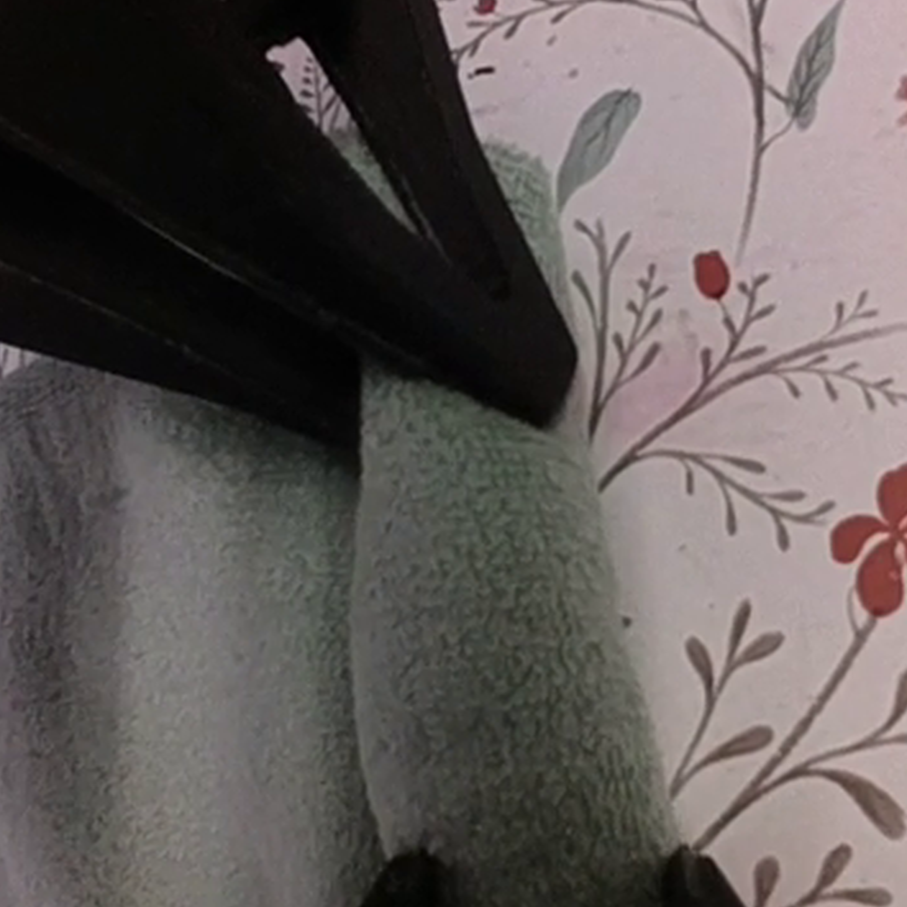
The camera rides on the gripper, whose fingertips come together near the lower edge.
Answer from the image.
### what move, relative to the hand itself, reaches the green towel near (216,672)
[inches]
left: 2.1 inches; up: 0.0 inches; forward: 1.5 inches

